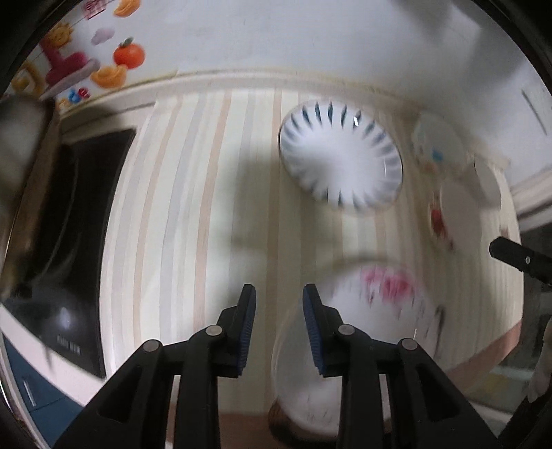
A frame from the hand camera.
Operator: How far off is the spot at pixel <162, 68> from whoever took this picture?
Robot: 219 millimeters
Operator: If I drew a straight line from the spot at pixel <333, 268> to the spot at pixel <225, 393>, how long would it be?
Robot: 200 millimeters
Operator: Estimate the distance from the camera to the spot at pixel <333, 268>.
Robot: 240 millimeters
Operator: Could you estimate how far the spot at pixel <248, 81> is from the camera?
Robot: 266 millimeters
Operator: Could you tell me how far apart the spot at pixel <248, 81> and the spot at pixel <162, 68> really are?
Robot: 146 millimeters
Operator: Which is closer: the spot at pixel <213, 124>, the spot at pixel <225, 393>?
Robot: The spot at pixel <225, 393>
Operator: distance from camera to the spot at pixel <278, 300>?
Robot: 225 millimeters
